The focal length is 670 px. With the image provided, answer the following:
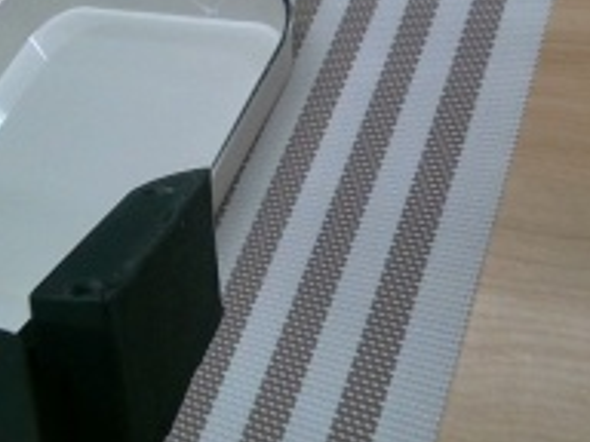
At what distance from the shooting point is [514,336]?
0.515ft

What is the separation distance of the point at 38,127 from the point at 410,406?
0.601 ft

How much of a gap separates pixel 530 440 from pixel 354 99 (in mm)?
113

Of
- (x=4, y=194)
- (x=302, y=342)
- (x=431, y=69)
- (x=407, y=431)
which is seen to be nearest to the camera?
(x=407, y=431)

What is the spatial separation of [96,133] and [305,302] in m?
0.115

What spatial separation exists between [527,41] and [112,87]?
6.09 inches

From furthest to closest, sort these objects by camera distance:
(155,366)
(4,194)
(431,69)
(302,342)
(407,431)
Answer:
(4,194)
(431,69)
(302,342)
(407,431)
(155,366)

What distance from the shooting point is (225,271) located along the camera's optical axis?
0.200 metres

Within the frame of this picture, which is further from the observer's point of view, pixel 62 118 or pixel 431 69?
pixel 62 118

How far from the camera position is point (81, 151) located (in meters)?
0.251

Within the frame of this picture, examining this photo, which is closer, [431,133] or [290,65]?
[431,133]

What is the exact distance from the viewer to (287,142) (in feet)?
0.701

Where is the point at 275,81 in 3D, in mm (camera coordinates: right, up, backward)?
(-6, 45, -215)

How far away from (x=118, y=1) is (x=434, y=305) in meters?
0.194

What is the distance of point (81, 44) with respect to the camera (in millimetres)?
282

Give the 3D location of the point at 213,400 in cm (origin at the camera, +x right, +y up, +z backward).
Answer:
(-2.1, -4.7, -18.3)

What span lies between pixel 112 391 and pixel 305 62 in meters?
0.171

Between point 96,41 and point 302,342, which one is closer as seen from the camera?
point 302,342

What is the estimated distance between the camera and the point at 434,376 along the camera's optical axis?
161 mm

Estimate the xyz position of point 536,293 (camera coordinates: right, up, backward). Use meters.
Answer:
(0.059, -0.018, -0.159)

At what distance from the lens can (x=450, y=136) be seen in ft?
0.621

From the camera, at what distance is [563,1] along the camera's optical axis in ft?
0.638

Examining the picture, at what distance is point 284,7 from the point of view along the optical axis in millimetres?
220
